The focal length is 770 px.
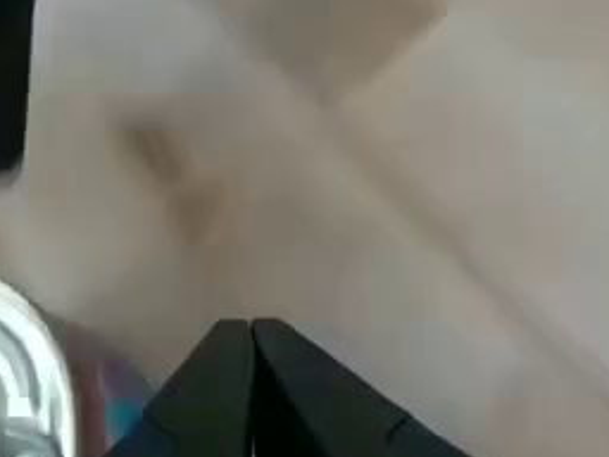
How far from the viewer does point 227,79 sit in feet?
0.667

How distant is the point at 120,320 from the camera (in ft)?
0.607

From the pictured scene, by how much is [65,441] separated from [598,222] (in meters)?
0.111

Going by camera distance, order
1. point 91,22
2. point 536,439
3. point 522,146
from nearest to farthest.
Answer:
point 536,439
point 522,146
point 91,22

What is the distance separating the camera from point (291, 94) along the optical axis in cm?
19.4

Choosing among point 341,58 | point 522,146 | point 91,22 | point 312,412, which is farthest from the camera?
point 91,22

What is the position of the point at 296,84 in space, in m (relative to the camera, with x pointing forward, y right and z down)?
(0.195, -0.003, -0.036)

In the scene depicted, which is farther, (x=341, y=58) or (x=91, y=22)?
(x=91, y=22)

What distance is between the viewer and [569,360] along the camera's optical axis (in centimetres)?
15.2

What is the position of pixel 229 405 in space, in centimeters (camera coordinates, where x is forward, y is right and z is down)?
(7.6, -0.8, 1.8)

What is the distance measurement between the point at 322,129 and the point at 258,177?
0.063ft

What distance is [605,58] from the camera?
17.3 cm

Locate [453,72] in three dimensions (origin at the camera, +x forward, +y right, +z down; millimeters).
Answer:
(183, 33, -36)

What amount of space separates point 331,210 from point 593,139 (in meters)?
0.055

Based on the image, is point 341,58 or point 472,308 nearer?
point 472,308

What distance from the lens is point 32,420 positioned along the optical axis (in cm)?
14.4

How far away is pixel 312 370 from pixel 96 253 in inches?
4.75

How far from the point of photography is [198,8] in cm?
21.6

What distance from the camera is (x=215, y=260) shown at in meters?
0.183

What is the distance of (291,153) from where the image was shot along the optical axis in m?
0.188

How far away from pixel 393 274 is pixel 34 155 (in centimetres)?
11.2

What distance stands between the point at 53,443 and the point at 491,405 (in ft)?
0.273
